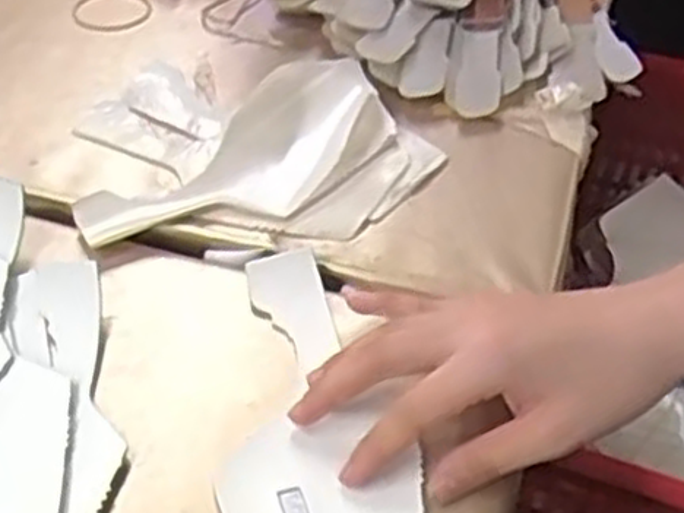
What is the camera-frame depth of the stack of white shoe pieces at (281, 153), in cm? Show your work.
Opposite edges: (90, 248), (362, 68)
Physical size parallel to the image plane ≈ 17.5 cm
Size in pixels = √((362 − 90)² + (248 − 68)²) = 326 px
Focal length ≈ 1010 px
Distance from the camera = focal length × physical size ÷ size in pixels = 1010 × 17.5 ÷ 326 = 54.2 cm
